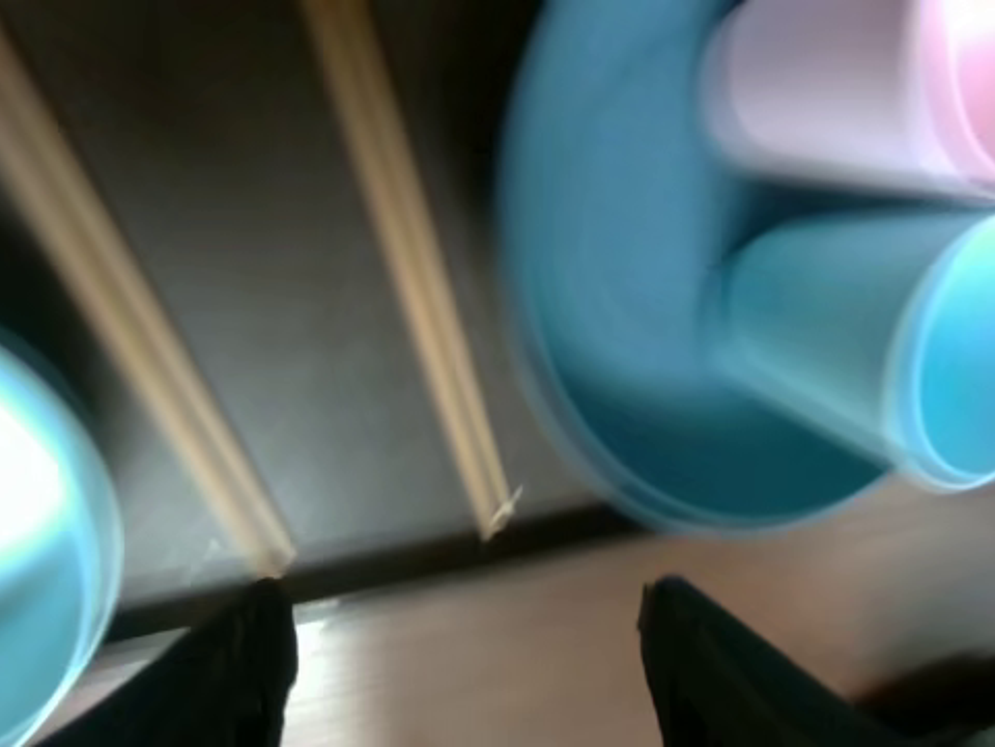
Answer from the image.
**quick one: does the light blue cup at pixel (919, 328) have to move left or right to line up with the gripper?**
left

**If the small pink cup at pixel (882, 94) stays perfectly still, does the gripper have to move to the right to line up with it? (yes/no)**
yes

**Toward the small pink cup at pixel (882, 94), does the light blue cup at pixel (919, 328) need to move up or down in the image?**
up

